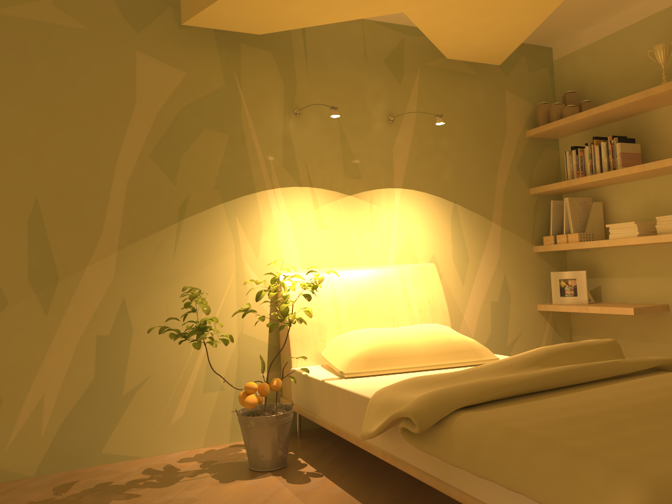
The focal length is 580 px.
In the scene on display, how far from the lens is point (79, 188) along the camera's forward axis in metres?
2.83

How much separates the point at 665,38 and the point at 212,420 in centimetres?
335

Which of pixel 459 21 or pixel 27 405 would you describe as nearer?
pixel 27 405

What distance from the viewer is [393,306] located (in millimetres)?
3336

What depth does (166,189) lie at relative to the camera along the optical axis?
9.85ft

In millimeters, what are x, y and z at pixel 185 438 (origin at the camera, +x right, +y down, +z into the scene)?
(-769, 953, 2971)

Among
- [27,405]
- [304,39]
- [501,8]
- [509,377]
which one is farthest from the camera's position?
[304,39]

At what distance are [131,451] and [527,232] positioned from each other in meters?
2.81

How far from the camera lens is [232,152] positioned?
10.4ft

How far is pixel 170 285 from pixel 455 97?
2.17m

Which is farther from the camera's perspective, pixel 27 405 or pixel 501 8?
pixel 501 8

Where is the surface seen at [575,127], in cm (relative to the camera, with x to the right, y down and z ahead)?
(158, -82, 383)

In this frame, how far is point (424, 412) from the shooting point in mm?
1698

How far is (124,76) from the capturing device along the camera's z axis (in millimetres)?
2946

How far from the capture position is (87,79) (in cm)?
287

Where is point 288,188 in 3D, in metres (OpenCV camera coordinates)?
(-0.27, -0.36, 3.28)

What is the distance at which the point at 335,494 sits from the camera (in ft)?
7.45

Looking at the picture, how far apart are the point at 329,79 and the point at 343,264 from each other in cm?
109

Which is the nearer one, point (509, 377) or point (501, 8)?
point (509, 377)

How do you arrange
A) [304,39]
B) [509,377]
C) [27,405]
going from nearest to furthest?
1. [509,377]
2. [27,405]
3. [304,39]

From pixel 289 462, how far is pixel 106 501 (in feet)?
2.59

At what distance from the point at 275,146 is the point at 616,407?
221cm

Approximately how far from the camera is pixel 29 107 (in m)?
2.76
